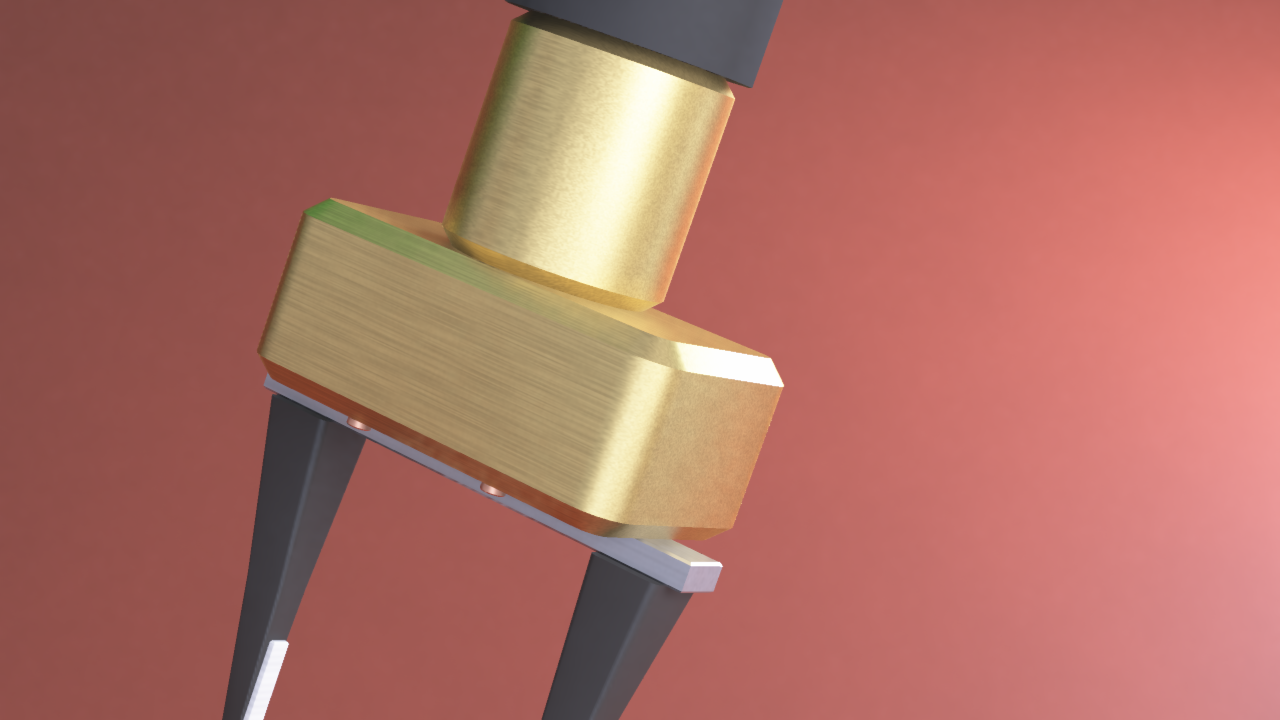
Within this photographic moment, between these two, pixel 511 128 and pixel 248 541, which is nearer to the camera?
pixel 511 128

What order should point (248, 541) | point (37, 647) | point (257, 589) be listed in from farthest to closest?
point (248, 541) → point (37, 647) → point (257, 589)

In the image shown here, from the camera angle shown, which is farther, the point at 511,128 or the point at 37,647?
the point at 37,647

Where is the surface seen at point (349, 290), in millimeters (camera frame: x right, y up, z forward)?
(-55, 13, 422)

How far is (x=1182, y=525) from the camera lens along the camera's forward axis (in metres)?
1.094

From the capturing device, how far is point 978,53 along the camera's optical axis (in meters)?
1.445

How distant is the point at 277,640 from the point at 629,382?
0.113 m

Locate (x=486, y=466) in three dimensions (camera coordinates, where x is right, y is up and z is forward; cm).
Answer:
(-2.8, -1.9, 40.3)

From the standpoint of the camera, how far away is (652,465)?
39.3 cm

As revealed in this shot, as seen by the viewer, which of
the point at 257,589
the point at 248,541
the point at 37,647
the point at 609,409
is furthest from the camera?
the point at 248,541

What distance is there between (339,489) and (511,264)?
75 mm

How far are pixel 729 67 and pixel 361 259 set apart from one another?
0.078m

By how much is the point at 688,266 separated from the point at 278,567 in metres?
0.762

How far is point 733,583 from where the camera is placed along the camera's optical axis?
101.0 cm

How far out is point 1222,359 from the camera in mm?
1212

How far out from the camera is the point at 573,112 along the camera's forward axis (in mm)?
404

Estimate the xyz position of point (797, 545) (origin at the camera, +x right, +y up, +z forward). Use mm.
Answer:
(73, -86, 1037)

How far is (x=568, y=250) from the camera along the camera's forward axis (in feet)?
1.334

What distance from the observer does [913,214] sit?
1.279 metres

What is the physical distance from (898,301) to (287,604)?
30.92 inches

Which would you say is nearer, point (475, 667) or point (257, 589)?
point (257, 589)

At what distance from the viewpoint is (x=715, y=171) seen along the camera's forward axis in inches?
50.49

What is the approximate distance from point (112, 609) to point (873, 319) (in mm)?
447
